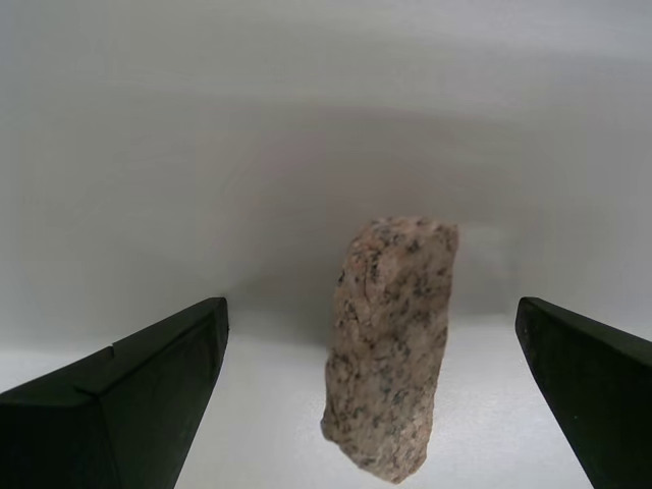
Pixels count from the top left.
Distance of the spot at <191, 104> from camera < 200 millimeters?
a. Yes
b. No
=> a.
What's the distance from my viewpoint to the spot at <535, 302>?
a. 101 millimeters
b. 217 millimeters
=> a.
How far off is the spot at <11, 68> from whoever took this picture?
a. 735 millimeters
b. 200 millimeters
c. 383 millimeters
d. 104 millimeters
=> d.
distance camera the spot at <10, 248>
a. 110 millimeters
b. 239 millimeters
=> a.
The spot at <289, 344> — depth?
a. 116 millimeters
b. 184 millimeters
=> a.
